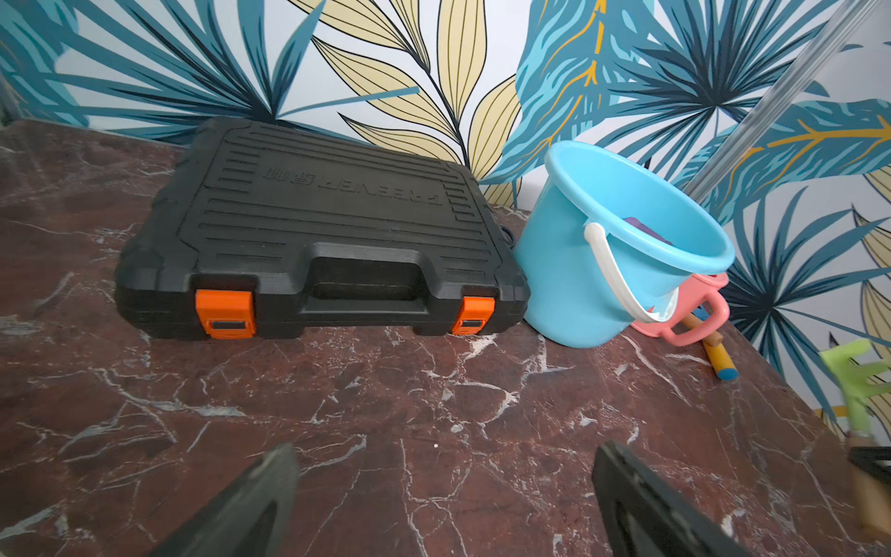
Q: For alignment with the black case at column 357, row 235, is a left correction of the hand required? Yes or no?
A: Yes
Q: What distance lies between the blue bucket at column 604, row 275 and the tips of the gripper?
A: 24.9 centimetres
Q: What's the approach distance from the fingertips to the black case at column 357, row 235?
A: 23.8 centimetres
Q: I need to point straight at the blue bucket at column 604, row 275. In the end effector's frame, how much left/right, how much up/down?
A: Right 14.9 centimetres / down 4.1 centimetres
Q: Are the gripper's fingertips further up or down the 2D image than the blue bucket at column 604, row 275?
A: Down
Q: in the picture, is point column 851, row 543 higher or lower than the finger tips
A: Lower
